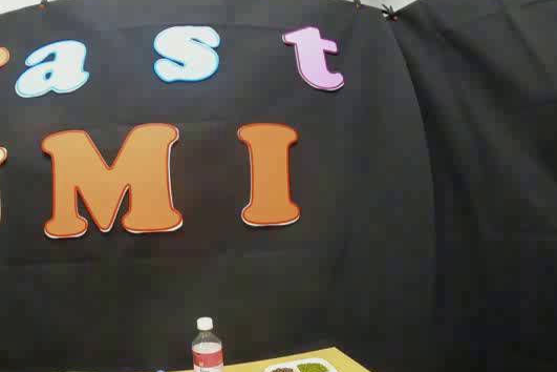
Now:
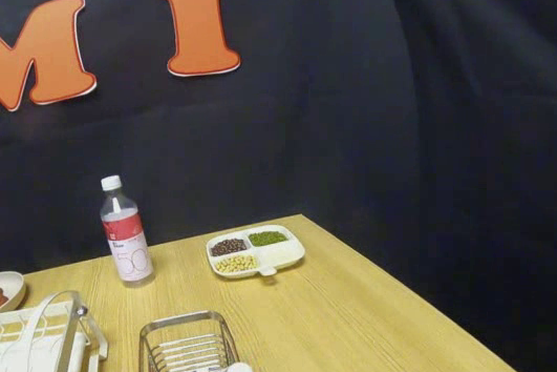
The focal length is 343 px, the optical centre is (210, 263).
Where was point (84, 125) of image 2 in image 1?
[165, 256]
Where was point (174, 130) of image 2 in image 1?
[242, 271]
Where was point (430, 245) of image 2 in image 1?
[438, 366]
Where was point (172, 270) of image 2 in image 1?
out of view
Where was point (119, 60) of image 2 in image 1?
[201, 199]
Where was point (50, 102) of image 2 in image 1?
[140, 232]
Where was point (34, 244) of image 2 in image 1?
[103, 350]
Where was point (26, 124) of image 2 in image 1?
[114, 244]
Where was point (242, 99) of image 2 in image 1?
[297, 248]
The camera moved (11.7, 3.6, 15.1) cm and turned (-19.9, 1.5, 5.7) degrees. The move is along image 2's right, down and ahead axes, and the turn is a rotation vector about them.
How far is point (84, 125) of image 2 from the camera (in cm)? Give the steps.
In image 1: (165, 256)
Lens distortion: too large to triangulate
Estimated depth ≈ 61.0 cm
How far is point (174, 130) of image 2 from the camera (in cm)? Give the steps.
In image 1: (242, 271)
Lens distortion: too large to triangulate
Estimated depth ≈ 64.8 cm
